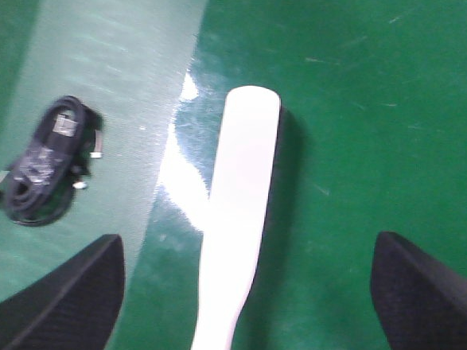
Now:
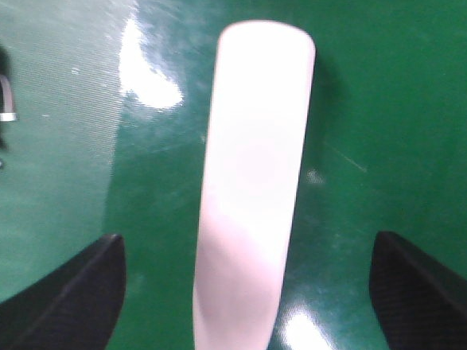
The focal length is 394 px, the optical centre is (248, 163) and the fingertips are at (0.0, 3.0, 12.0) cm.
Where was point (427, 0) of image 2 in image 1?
[362, 85]
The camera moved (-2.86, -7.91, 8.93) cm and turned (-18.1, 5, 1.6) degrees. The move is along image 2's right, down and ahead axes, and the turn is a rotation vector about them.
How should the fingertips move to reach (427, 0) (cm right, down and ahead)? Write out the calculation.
In image 1: (362, 85)
Lens distortion: small
Corrected for the turn = (362, 85) rotated by (18.1, -5, -1.6) degrees = (333, -58)
Shift in x = 333 - 427 = -94 px
Pixels from centre = 333 - 248 = 85 px
Depth = (focal length × move right - pixels from centre × move ahead) / shift = (394 × (-2.86) - 85 × 8.93) / (-94) = (-1126.84 - 759.05) / (-94) = -1885.89 / (-94) = 20.1 cm
Right of the camera ≈ 9.0 cm
Down from the camera ≈ -8.2 cm
From the fingertips = (right, down, depth) - fingertips = (9.0, -8.2, 20.1) - (0.0, 3.0, 12.0) = (9.0, -11.2, 8.1) cm
If I closed now, would that point be between the fingertips? no
